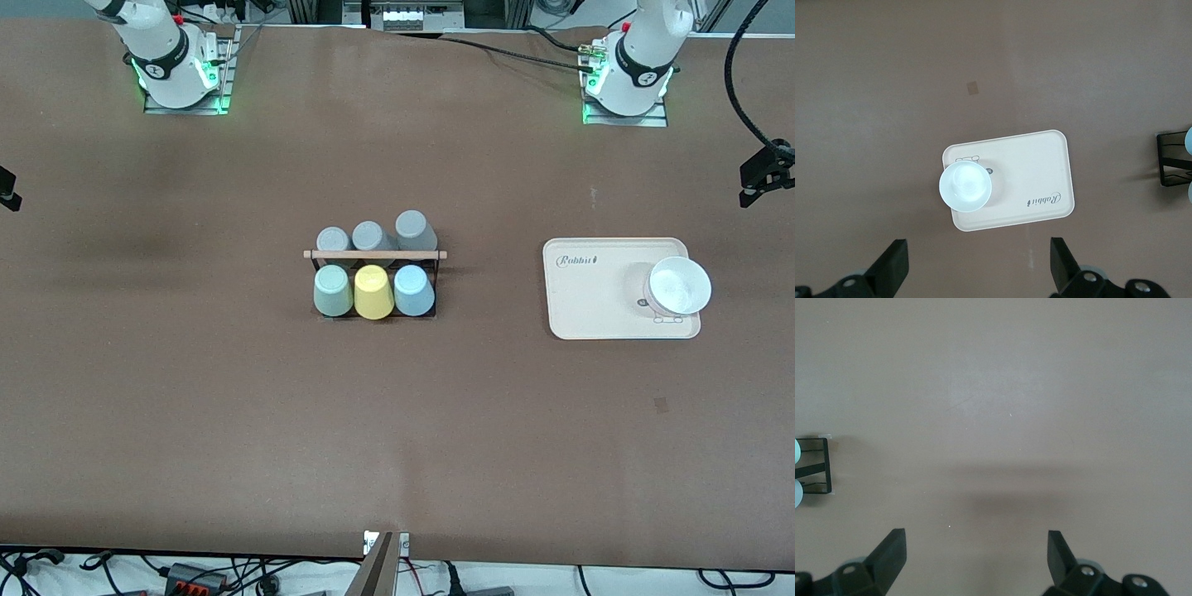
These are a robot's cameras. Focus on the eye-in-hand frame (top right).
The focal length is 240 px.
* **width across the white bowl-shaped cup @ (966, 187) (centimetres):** 11.9
